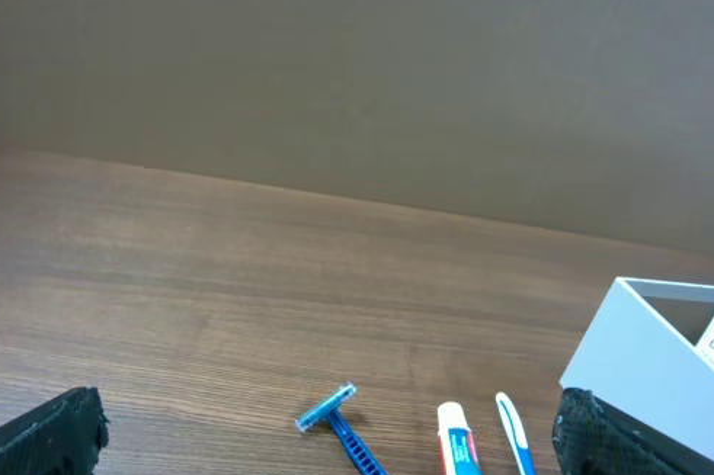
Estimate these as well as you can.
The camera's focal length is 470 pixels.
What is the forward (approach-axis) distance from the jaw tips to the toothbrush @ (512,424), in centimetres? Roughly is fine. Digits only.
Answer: 16
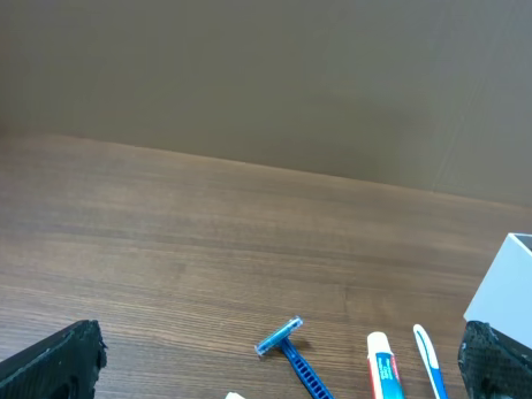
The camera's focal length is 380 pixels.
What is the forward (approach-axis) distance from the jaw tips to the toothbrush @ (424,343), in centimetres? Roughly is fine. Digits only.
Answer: 16
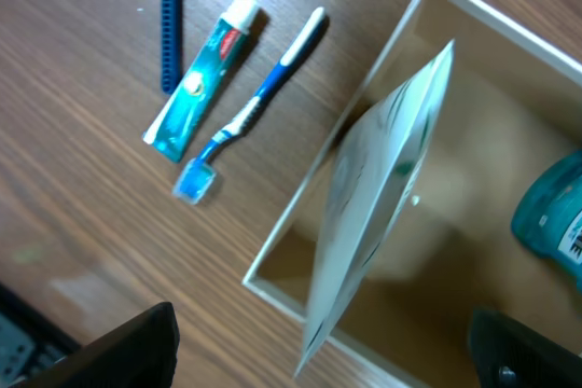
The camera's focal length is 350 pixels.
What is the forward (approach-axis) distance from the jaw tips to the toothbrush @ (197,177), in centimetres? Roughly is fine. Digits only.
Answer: 20
